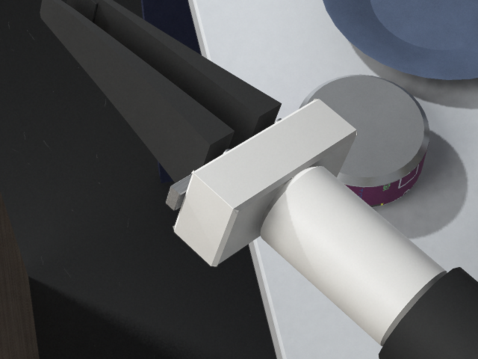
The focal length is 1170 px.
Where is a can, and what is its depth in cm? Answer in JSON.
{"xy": [380, 137], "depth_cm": 73.2}
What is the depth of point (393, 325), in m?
0.469
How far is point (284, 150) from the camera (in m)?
0.501
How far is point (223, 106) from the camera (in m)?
0.525
